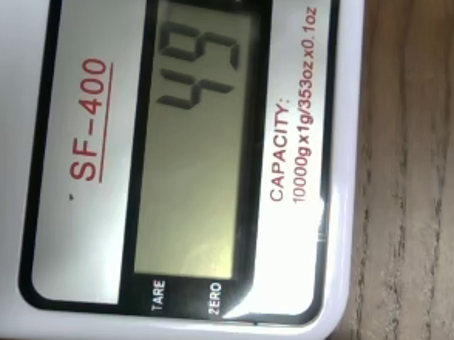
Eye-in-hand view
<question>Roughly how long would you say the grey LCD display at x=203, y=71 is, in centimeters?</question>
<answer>I'd guess 5.2 centimeters.</answer>
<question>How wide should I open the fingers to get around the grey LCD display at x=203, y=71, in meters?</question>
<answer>About 0.018 meters.</answer>
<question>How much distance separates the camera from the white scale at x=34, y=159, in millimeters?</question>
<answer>It's roughly 90 millimeters from the lens.</answer>
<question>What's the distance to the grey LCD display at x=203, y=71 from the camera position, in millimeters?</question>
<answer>Roughly 97 millimeters.</answer>
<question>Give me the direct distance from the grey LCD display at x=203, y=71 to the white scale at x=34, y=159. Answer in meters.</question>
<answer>Roughly 0.036 meters in a straight line.</answer>
